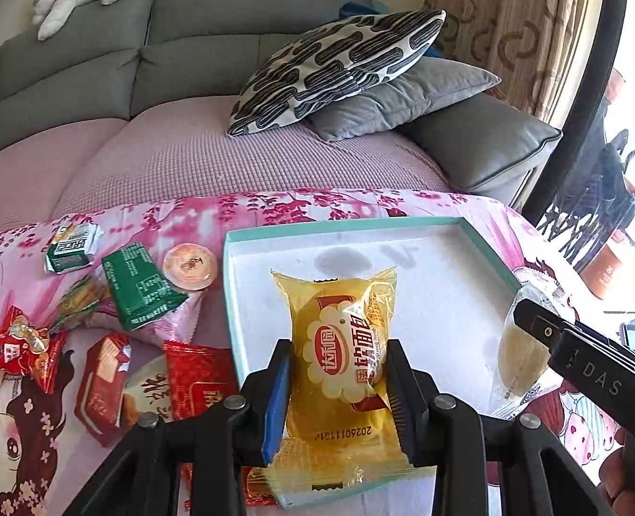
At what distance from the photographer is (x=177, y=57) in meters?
0.660

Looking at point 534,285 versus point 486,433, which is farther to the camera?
point 534,285

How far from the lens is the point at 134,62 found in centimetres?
64.2

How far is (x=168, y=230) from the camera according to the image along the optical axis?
11.72 inches

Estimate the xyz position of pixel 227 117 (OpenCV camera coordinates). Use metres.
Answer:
(-0.189, -0.293, 0.536)

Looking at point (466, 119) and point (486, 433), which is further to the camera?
point (466, 119)

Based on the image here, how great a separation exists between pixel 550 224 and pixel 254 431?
1.421m

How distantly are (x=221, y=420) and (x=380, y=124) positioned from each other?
0.551 metres

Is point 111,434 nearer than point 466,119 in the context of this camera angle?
Yes

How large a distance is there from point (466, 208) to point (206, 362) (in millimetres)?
420

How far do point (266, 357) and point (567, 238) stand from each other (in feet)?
4.932

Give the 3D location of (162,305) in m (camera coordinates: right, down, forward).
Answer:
(-0.109, 0.032, 0.183)

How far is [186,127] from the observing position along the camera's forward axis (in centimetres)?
49.8

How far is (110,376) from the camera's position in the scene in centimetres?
14.7

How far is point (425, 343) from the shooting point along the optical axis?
23.5 centimetres

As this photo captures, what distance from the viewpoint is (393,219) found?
31.8 cm

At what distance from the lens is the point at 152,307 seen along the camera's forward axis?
17.6cm
